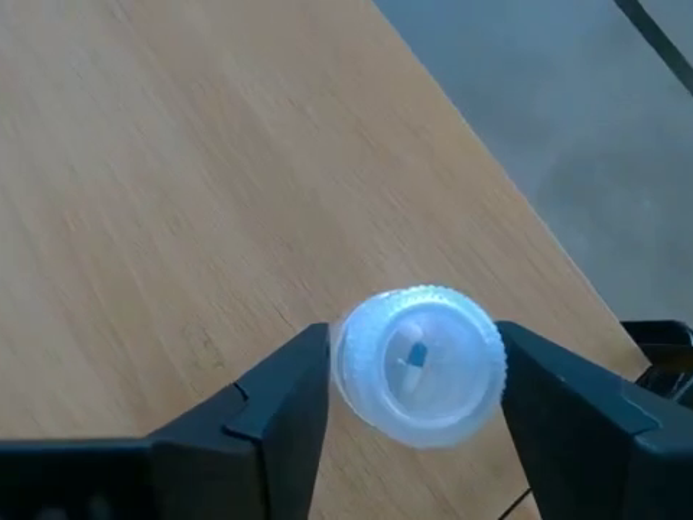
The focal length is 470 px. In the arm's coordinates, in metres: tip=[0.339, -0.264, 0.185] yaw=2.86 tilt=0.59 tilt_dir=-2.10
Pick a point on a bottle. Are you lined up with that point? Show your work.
Bottle: pixel (417, 354)
Where the gripper would land: (420, 339)
Offset right in the picture ~ -0.006 m
Offset up in the picture ~ -0.004 m
Picture right, in the arm's axes = (cos(yaw), sin(yaw)) = (cos(2.86), sin(2.86)) = (-0.961, 0.278)
Picture up, in the arm's axes = (-sin(yaw), cos(yaw)) = (-0.278, -0.961)
Move = offset right * picture right + offset up * picture up = -0.006 * (-0.961, 0.278) + (-0.004) * (-0.278, -0.961) = (0.007, 0.002) m
Goal = tip + move = (0.339, -0.264) + (0.007, 0.002) = (0.346, -0.262) m
Length of the move = sqrt(0.007**2 + 0.002**2) = 0.007 m
Lined up (within 0.02 m)? 0.007 < 0.02, so yes
